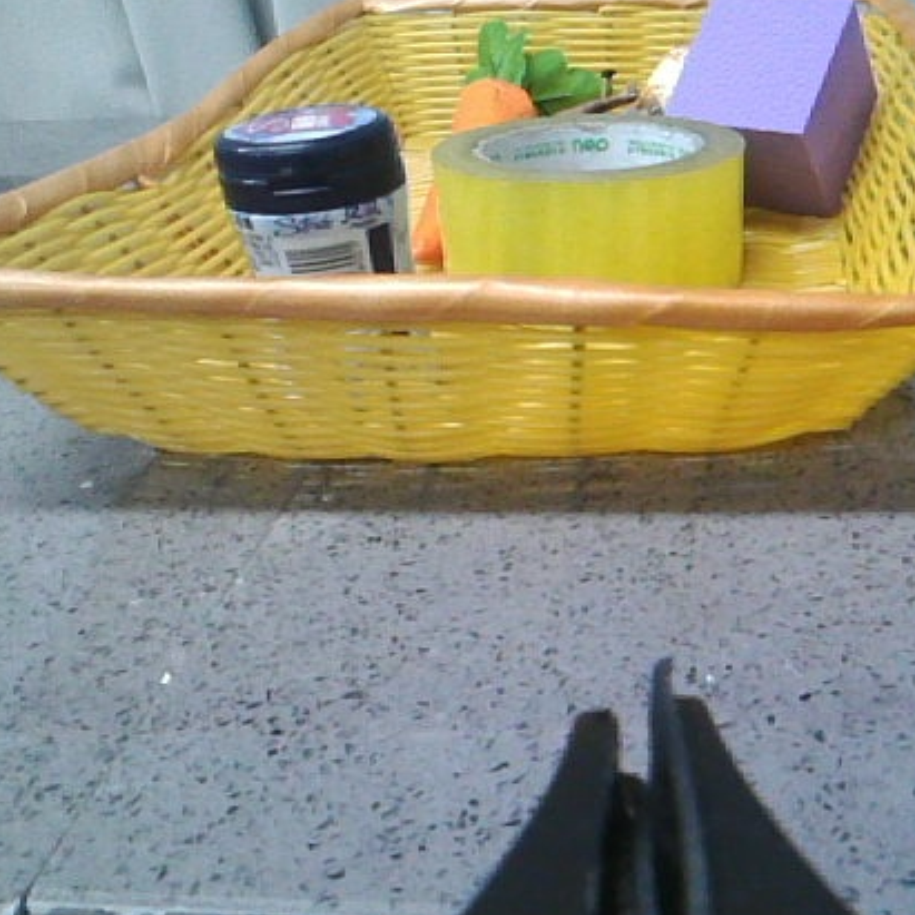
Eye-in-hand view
Would a move to the left bring the gripper in line with the tape at 586,201? Answer: yes
Would a move to the left bring the gripper in line with the jar at 315,192? Answer: yes
Would a move to the left bring the gripper in line with the purple block at 784,94? Answer: no
Would a move to the left bring the gripper in line with the toy carrot at 502,94? Answer: yes
Would a move to the left bring the gripper in line with the yellow basket at 497,348? Answer: yes
In the tool frame, what's the up-or-down component of the offset to the purple block at 784,94 from the tool axis in m? Round it. Tell me briefly. Answer: 0.07 meters up in the wrist view.
